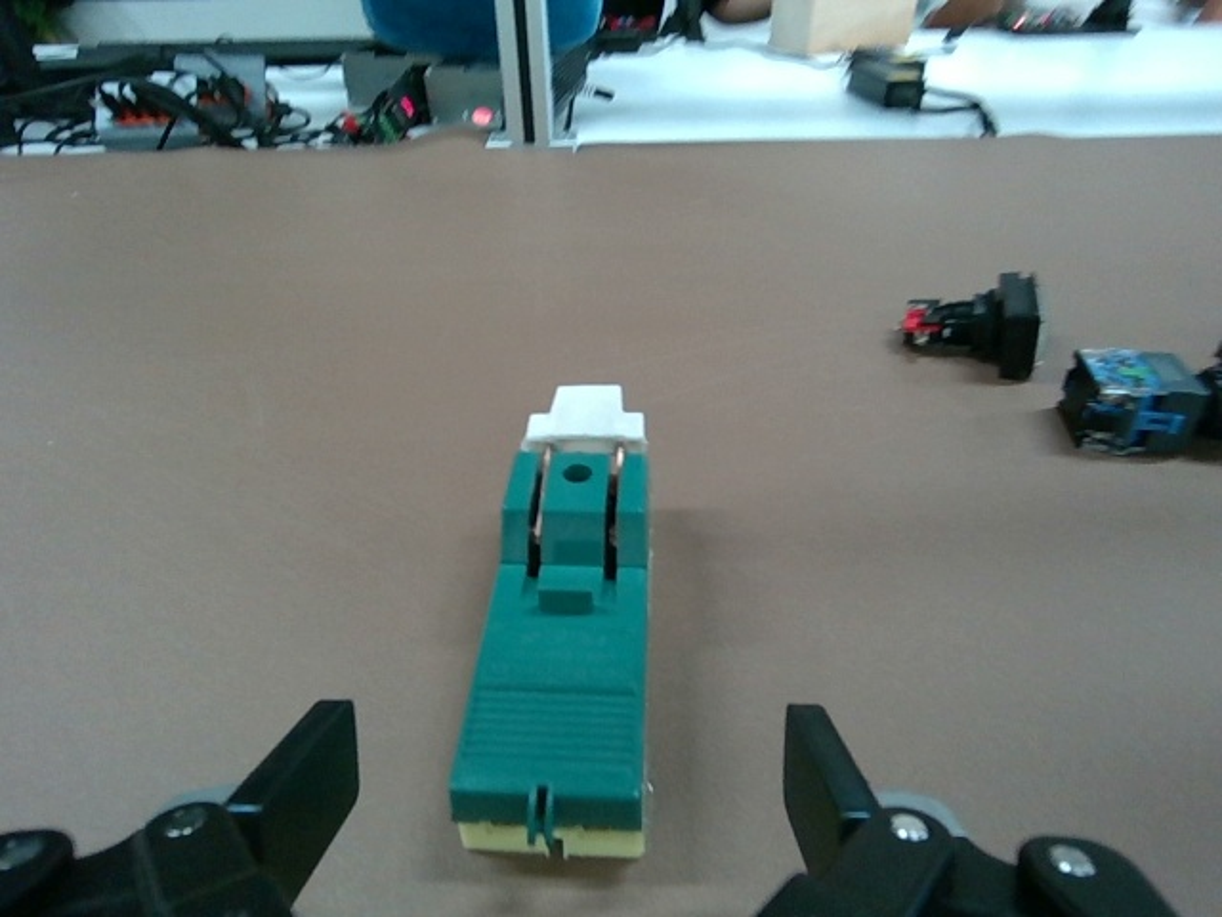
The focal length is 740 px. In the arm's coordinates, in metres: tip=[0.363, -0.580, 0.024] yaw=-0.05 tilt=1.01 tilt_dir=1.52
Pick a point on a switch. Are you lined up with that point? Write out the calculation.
Switch: at (562, 650)
Spot straight below the gripper: (571, 758)
Error right in the image ≈ -0.003 m
Error up in the image ≈ 0.029 m
Image right, in the arm's axes = (cos(yaw), sin(yaw)) = (cos(-0.05), sin(-0.05)) = (0.999, -0.050)
Image up, in the arm's axes = (-sin(yaw), cos(yaw)) = (0.050, 0.999)
Move = error right × image right + error up × image up = -0.003 × (0.999, -0.050) + 0.029 × (0.050, 0.999) = (-0.002, 0.029) m
New position = tip + move = (0.363, -0.580) + (-0.002, 0.029) = (0.361, -0.551) m
Distance to move = √((-0.002)² + 0.029²) = 0.029 m
Lined up (within 0.02 m)? 0.029 ≥ 0.02, so no
